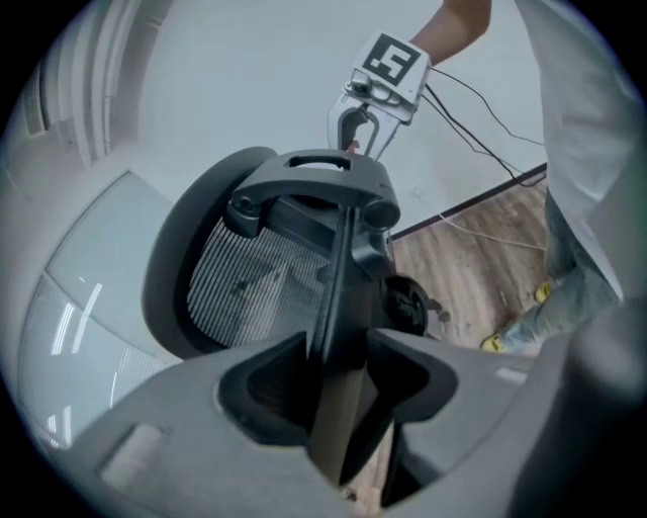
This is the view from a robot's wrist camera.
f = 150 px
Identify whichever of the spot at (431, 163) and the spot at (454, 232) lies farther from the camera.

My answer is the spot at (454, 232).

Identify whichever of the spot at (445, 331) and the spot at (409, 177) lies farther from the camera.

My answer is the spot at (409, 177).

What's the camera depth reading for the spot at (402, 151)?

I'd say 29.4 inches.

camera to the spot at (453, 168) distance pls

29.1 inches from the camera.

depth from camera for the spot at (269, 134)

The spot at (269, 134) sits about 29.3 inches away.

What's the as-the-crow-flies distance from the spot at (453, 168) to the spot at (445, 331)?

Best guess: 40.1 inches.

